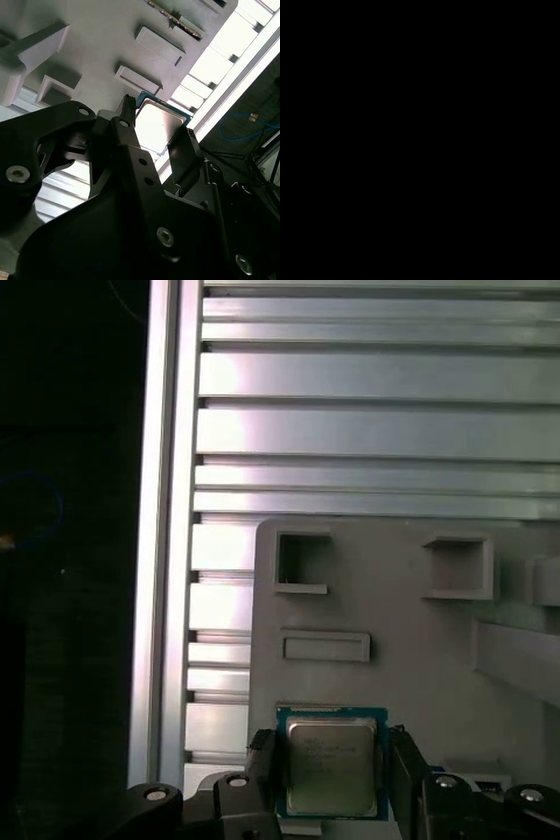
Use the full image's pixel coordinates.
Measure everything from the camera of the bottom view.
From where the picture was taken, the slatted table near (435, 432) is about 30.7cm away.
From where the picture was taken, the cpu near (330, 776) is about 14.4cm away.
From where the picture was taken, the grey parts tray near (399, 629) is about 29.3cm away.
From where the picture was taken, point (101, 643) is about 118.8cm away.
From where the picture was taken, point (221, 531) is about 31.5cm away.
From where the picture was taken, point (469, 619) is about 28.9cm away.
